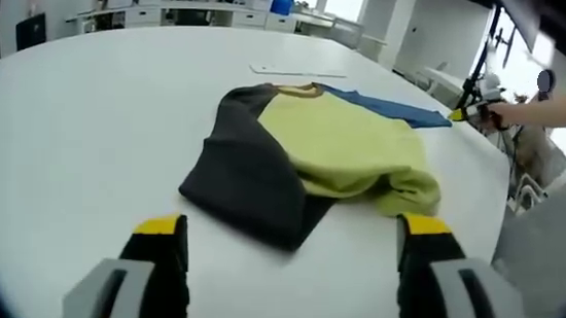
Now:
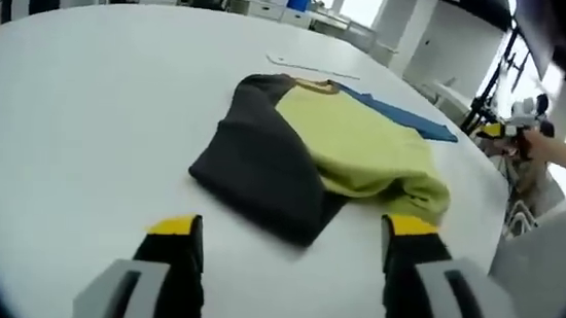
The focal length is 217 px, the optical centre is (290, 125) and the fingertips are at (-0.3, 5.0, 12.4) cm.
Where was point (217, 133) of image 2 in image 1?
[203, 151]
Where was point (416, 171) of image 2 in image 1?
[399, 165]
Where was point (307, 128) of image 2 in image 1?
[289, 135]
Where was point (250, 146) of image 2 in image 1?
[233, 161]
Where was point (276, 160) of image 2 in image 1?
[257, 171]
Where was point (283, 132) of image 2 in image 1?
[265, 143]
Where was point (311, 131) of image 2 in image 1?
[293, 138]
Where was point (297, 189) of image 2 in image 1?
[278, 198]
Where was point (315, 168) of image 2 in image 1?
[296, 174]
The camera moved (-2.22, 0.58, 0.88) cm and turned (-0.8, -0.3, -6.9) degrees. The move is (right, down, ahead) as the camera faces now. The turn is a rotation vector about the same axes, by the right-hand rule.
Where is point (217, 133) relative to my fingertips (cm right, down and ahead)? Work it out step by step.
In image 1: (203, 151)
Lens distortion: too large to triangulate
Depth ≈ 22.4 cm
Right of the camera ≈ -7.8 cm
Down from the camera ≈ 0.8 cm
Offset = (right, down, depth) - fingertips = (-7.8, 0.8, 22.4) - (-0.3, 5.0, 12.4) = (-7.5, -4.2, 10.0) cm
Between the fingers? no
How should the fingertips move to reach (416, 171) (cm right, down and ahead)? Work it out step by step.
In image 1: (399, 165)
Lens distortion: too large to triangulate
Depth ≈ 19.9 cm
Right of the camera ≈ 13.4 cm
Down from the camera ≈ 4.8 cm
Offset = (right, down, depth) - fingertips = (13.4, 4.8, 19.9) - (-0.3, 5.0, 12.4) = (13.7, -0.2, 7.5) cm
Between the fingers? no
